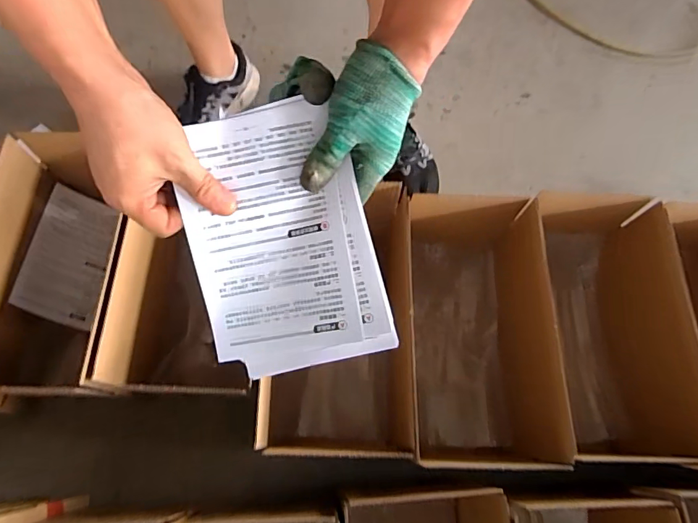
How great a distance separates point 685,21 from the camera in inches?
41.46

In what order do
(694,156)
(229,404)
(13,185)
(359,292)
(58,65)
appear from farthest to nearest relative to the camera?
1. (694,156)
2. (229,404)
3. (13,185)
4. (359,292)
5. (58,65)

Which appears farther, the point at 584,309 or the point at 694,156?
the point at 694,156

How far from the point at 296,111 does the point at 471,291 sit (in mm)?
498

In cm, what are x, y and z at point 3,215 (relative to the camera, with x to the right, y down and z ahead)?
(-46.5, -6.2, 61.5)

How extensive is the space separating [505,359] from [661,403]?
0.207 m

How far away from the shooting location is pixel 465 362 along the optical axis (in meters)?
0.744

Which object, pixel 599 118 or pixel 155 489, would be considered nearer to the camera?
pixel 155 489

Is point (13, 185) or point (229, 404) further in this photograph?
point (229, 404)

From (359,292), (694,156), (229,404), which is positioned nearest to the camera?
(359,292)

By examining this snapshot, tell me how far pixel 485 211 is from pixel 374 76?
49.3 cm

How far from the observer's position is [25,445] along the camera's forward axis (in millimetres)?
664

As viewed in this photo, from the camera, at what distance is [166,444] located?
2.232 ft

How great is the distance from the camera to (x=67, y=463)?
2.163ft

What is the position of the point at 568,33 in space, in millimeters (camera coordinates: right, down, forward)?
(497, -517, 1034)

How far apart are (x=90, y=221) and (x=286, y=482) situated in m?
0.528

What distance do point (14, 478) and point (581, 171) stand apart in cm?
111.8

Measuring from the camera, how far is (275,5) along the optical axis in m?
1.011

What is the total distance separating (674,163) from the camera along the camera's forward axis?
97.9 centimetres

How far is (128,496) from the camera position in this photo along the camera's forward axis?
64.8 centimetres

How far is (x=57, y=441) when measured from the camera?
673mm

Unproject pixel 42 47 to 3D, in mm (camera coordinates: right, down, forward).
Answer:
(-198, -139, 296)

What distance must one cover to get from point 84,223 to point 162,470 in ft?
1.336
